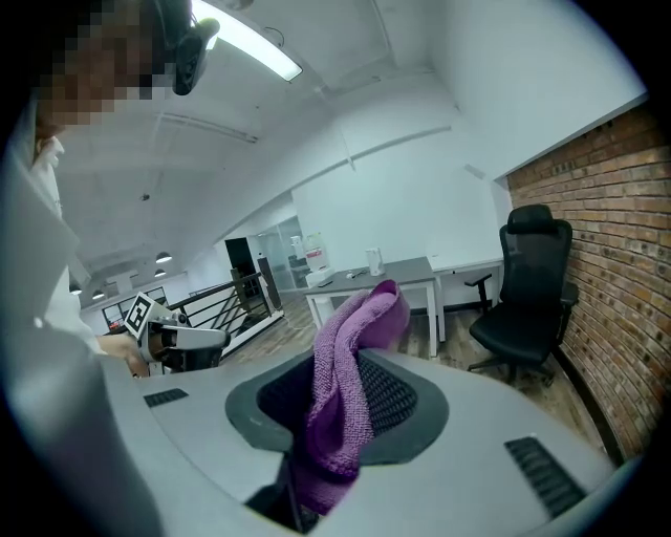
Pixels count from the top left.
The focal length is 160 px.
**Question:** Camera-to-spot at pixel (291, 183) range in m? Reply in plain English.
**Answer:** Looks like 2.18 m.

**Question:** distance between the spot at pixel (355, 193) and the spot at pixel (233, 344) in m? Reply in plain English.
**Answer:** 2.92 m or so.

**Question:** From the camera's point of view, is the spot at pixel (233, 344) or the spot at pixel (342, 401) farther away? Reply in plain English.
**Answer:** My answer is the spot at pixel (233, 344).

